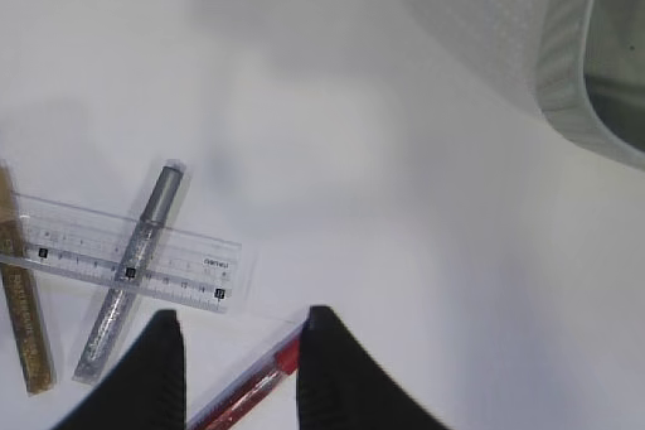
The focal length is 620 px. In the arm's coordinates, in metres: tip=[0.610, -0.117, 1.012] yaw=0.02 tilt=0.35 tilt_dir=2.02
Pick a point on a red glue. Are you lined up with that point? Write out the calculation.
Red glue: at (243, 401)
Where the gripper would land: (290, 197)
Gap right in the picture ≈ -0.023 m
Gap up in the picture ≈ -0.109 m
Picture right, in the arm's axes = (cos(yaw), sin(yaw)) = (cos(0.02), sin(0.02)) = (1.000, 0.020)
Picture up, in the arm's axes = (-sin(yaw), cos(yaw)) = (-0.020, 1.000)
Move = gap right × picture right + gap up × picture up = -0.023 × (1.000, 0.020) + (-0.109) × (-0.020, 1.000) = (-0.021, -0.109) m
Goal = tip + move = (0.610, -0.117) + (-0.021, -0.109) = (0.589, -0.226) m
Distance to move = √((-0.021)² + (-0.109)²) = 0.111 m
Lined up (within 0.02 m)? 0.111 ≥ 0.02, so no
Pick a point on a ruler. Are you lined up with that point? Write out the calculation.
Ruler: at (98, 251)
Where the gripper would land: (290, 197)
Gap right in the picture ≈ -0.106 m
Gap up in the picture ≈ -0.030 m
Picture right, in the arm's axes = (cos(yaw), sin(yaw)) = (cos(0.02), sin(0.02)) = (1.000, 0.020)
Picture up, in the arm's axes = (-sin(yaw), cos(yaw)) = (-0.020, 1.000)
Move = gap right × picture right + gap up × picture up = -0.106 × (1.000, 0.020) + (-0.030) × (-0.020, 1.000) = (-0.105, -0.032) m
Goal = tip + move = (0.610, -0.117) + (-0.105, -0.032) = (0.505, -0.149) m
Distance to move = √((-0.105)² + (-0.032)²) = 0.110 m
Lined up (within 0.02 m)? 0.110 ≥ 0.02, so no
